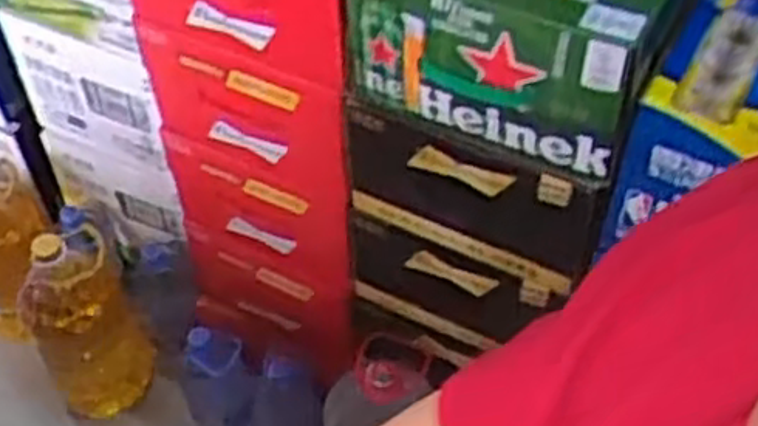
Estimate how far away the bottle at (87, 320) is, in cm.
154.8
